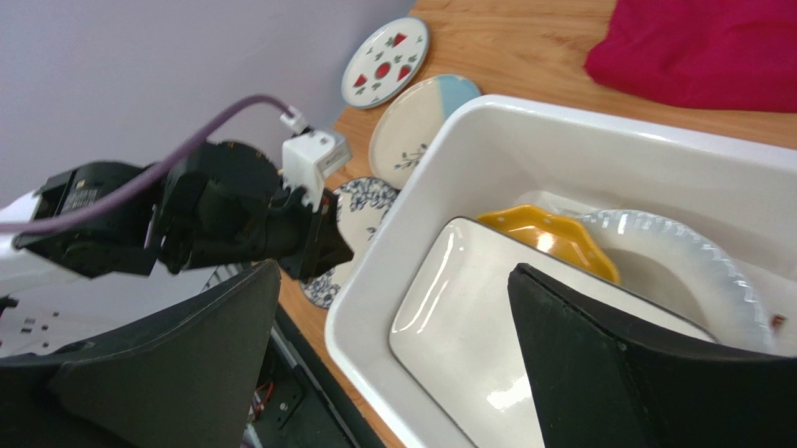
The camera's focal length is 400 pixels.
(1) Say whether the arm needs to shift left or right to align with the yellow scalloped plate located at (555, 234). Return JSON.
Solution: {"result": "right"}
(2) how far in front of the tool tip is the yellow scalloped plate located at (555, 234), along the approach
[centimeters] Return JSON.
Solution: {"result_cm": 13.1}
